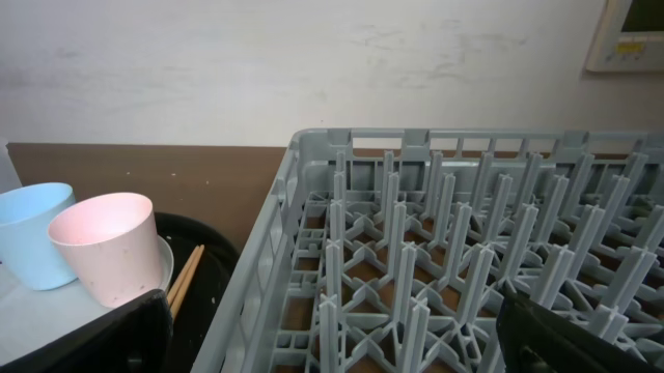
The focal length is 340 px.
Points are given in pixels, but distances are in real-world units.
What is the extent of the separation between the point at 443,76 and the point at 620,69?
0.272 m

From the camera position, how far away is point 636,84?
53.8 cm

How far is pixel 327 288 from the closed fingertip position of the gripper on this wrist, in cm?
20.3

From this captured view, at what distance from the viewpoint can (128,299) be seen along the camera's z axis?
301 mm

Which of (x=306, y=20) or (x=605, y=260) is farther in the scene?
(x=306, y=20)

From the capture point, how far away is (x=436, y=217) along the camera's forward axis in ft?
1.188

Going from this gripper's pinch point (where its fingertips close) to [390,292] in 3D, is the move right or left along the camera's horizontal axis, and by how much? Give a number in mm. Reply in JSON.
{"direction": "right", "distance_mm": 56}

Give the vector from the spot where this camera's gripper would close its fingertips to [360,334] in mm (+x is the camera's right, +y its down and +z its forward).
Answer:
(25, 80, 164)

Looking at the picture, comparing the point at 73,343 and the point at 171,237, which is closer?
the point at 73,343

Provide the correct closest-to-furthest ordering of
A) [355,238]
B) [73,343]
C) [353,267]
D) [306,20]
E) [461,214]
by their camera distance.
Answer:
[73,343]
[461,214]
[353,267]
[355,238]
[306,20]

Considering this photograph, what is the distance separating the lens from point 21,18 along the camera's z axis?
0.580 m

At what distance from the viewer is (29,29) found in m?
0.588

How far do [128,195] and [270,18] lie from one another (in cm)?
37.4

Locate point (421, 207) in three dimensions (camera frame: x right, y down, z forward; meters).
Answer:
(0.117, 0.028, 0.425)

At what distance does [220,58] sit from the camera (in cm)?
57.9

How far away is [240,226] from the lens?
42.4 cm

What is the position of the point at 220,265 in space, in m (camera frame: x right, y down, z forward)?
(-0.114, 0.085, 0.354)

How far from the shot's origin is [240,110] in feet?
2.033

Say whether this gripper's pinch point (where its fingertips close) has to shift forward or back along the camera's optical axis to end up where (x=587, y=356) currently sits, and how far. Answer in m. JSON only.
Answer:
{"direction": "back", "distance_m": 0.033}

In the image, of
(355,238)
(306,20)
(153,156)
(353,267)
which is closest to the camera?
(353,267)

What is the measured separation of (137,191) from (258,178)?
0.603 ft

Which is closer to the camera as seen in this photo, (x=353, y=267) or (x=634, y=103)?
(x=353, y=267)

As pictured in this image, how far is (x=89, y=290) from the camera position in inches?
11.57

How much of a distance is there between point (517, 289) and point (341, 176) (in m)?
0.211

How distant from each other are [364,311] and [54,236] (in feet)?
0.849

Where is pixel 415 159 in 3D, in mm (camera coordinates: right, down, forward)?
(112, -34, 435)

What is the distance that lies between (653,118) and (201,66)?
774mm
